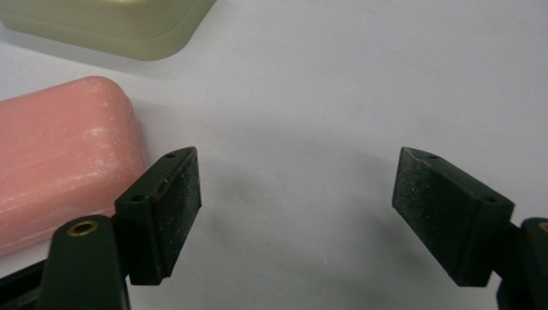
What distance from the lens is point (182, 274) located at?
0.102 meters

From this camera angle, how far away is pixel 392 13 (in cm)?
17.2

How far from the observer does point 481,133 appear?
0.130 meters

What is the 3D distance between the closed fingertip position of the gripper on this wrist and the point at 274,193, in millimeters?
13

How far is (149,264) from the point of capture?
64 mm

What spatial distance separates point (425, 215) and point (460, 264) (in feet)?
0.050

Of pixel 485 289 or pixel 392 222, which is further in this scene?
pixel 392 222

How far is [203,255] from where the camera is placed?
105 mm

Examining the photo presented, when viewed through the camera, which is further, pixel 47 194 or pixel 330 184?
pixel 330 184

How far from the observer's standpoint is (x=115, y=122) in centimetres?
10.0

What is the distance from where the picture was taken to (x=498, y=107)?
138 millimetres

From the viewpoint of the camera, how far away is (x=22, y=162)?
9.0 cm

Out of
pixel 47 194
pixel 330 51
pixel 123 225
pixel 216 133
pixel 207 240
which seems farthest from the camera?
pixel 330 51

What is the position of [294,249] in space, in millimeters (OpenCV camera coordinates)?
(8, 36, 106)

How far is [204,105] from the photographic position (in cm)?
13.8

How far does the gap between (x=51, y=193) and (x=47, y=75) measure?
0.320 feet

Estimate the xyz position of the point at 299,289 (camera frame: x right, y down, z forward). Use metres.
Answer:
(0.009, 0.048, 0.099)

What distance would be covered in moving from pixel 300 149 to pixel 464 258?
7.4 cm

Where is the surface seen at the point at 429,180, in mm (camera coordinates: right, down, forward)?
(43, 7, 77)

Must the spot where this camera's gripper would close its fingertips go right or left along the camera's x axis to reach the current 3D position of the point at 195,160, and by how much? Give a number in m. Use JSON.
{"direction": "left", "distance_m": 0.034}

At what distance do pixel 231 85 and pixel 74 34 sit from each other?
0.093 meters

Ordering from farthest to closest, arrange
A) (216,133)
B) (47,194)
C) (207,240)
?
(216,133), (207,240), (47,194)

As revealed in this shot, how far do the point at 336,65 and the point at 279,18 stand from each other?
0.049m

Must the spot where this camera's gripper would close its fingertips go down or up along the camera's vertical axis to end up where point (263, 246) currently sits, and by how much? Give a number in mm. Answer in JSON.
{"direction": "down", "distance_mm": 28}

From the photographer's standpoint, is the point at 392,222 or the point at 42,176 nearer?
the point at 42,176

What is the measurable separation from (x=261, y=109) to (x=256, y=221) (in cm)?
5.5

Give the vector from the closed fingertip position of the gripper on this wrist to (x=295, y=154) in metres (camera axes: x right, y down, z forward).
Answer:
(0.001, -0.007, 0.013)
